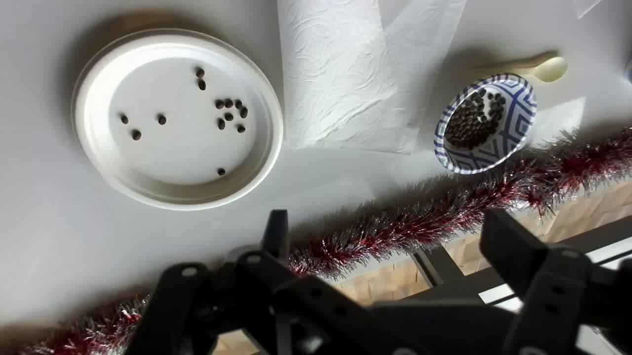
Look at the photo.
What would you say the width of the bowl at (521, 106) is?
15.0 cm

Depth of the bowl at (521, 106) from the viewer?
49.8 cm

